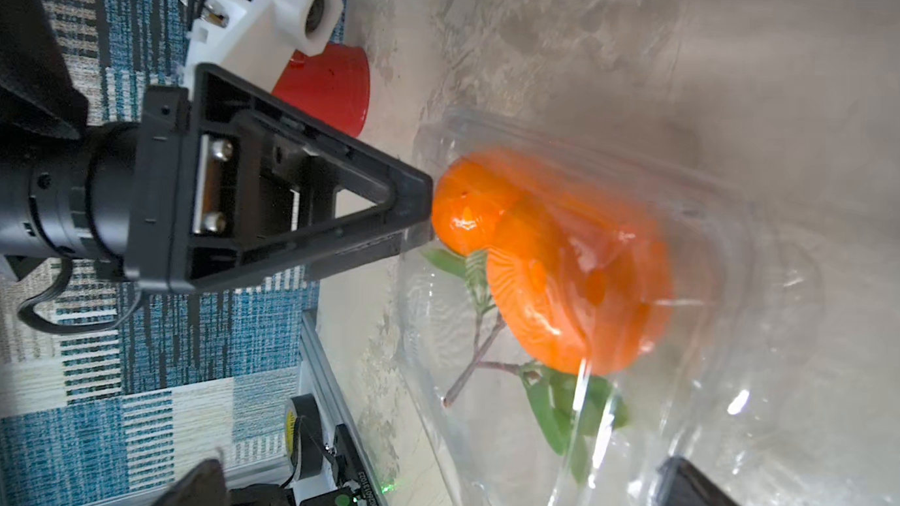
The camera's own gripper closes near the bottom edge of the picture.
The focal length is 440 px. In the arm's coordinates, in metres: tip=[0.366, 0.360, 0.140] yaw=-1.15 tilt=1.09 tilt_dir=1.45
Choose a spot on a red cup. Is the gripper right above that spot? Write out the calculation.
Red cup: pixel (338, 83)
Spot straight below the gripper: (739, 387)
Gap right in the picture ≈ -0.346 m
Gap up in the picture ≈ 0.194 m
Picture right, in the arm's axes = (cos(yaw), sin(yaw)) = (cos(-1.15), sin(-1.15)) = (0.408, -0.913)
Picture up, in the arm's axes = (-sin(yaw), cos(yaw)) = (0.913, 0.408)
Move = gap right × picture right + gap up × picture up = -0.346 × (0.408, -0.913) + 0.194 × (0.913, 0.408) = (0.036, 0.395) m
Goal = tip + move = (0.366, 0.360) + (0.036, 0.395) = (0.402, 0.755) m
Distance to move = √(0.036² + 0.395²) = 0.397 m
Lined up (within 0.02 m)? 0.397 ≥ 0.02, so no
